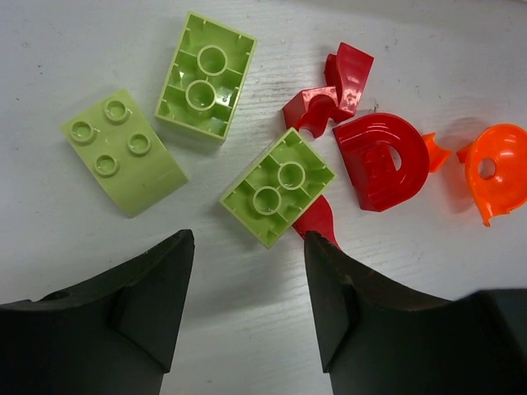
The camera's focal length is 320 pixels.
Tell me how much farther the gripper must advance to line up with the orange scrap. (Unit: cm) Leave out the unit. 5.4
How distant is the upturned lime brick @ (277,187) from the gripper fingertips, in cm? Leave out the unit. 2.6
Is the tool tip left of the curved lime brick @ (124,152)? nope
How far should you strafe to line up with the orange dish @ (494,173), in cm? 14.0 to the right
What's the along-axis gap between the gripper tips and the red arch, in cm? Leave out the unit. 3.5
need to line the fingers up with the red arch, which way, left or right? right
how far left or right do the fingers have to go to be in line with the orange scrap
(Unit: cm) 10.3 to the right
How much does the wrist need to advance for the fingertips to be even with the orange dish, in cm? Leave out the unit. 4.9
